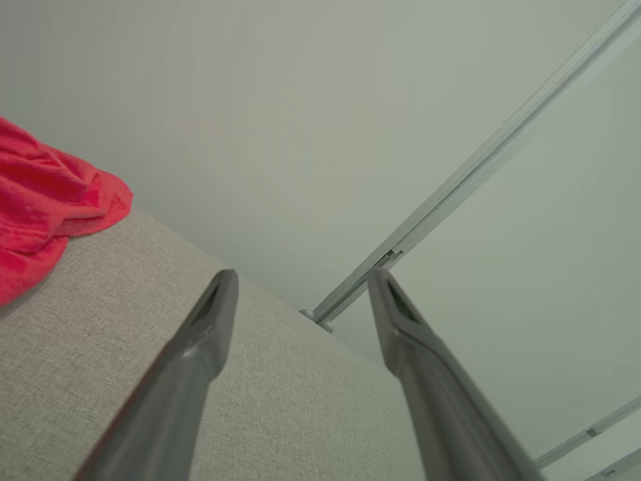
What distance separates the point at (300, 443) from the camera?
Answer: Approximately 28.1 centimeters
Find the real distance, not the image one, between the point at (117, 336) and the point at (300, 443).
Answer: Approximately 17.2 centimeters
the depth at the point at (294, 345)?
Answer: Approximately 39.5 centimeters
depth of the point at (451, 387)
Answer: Approximately 6.3 centimeters
Is the gap between the camera and the point at (117, 336) smaller than 10 centimeters?
Answer: No
Report the depth value at the point at (185, 294).
Answer: Approximately 32.6 centimeters
The point at (163, 230) further away than the point at (416, 232)?
Answer: No
Estimate, in the real 3D scene, the distance from the point at (163, 230) to the point at (416, 232).
Answer: Approximately 52.6 centimeters
